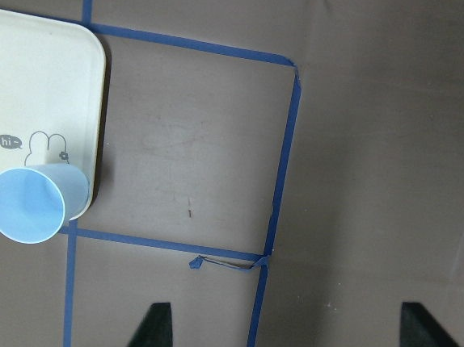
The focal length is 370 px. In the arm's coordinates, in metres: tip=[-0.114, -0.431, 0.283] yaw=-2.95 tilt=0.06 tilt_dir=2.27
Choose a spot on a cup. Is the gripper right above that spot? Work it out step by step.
Cup: at (44, 195)
Spot straight below the gripper: (266, 183)
Gap right in the picture: about -0.258 m
Gap up in the picture: about -0.005 m
Picture right, in the arm's axes = (cos(yaw), sin(yaw)) = (cos(-2.95), sin(-2.95)) = (-0.982, -0.190)
Picture up, in the arm's axes = (-sin(yaw), cos(yaw)) = (0.190, -0.982)
Move = gap right * picture right + gap up * picture up = -0.258 * (-0.982, -0.190) + (-0.005) * (0.190, -0.982) = (0.252, 0.054) m
Target = tip + move = (-0.114, -0.431) + (0.252, 0.054) = (0.138, -0.377) m
Distance to move = sqrt(0.252^2 + 0.054^2) = 0.258 m
Lined up (within 0.02 m)? 0.258 >= 0.02, so no
